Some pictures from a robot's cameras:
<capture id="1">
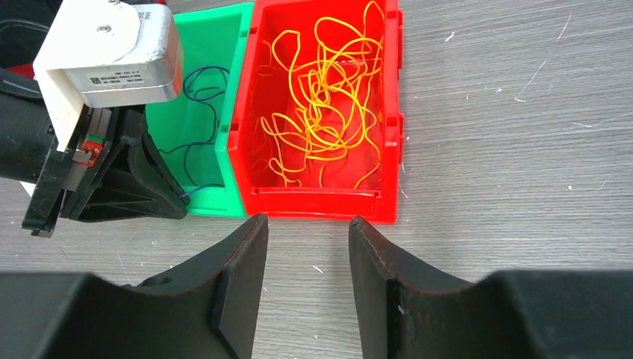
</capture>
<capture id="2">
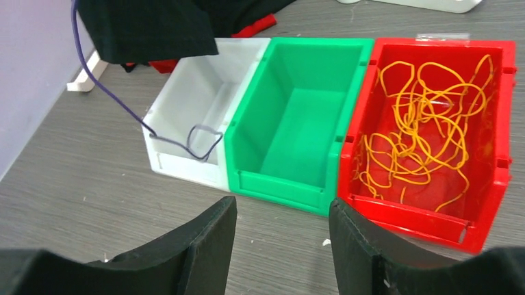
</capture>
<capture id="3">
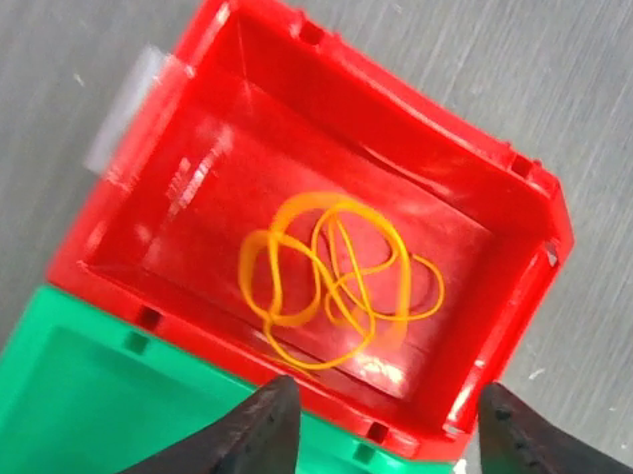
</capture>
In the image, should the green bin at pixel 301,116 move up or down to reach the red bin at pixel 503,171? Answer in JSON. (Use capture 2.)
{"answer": "down"}
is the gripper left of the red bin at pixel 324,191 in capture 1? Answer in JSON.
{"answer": true}
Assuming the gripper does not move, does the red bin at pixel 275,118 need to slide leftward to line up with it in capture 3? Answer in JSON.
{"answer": false}
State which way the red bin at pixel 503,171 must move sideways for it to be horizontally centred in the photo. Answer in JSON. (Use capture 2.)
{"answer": "left"}
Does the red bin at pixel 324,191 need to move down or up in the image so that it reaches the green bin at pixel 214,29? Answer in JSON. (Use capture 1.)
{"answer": "up"}
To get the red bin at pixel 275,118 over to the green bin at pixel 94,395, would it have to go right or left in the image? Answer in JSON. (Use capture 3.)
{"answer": "left"}
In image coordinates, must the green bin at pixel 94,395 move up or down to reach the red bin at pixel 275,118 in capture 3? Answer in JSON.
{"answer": "up"}
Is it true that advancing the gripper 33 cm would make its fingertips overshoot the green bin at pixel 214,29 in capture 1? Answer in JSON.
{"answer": true}
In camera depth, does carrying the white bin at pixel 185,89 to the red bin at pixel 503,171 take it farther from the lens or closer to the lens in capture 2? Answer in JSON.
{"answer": "closer"}
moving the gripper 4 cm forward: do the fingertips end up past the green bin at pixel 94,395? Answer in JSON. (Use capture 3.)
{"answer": false}
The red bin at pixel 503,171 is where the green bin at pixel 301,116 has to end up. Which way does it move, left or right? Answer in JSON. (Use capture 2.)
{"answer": "right"}
